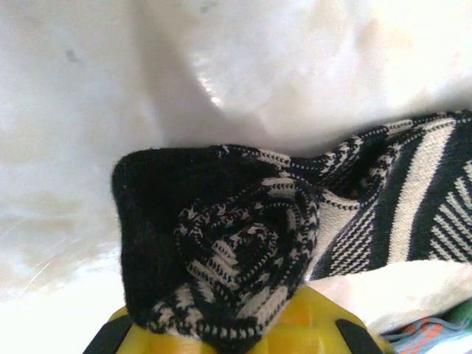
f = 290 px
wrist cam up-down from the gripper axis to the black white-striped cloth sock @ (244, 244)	up 2 cm
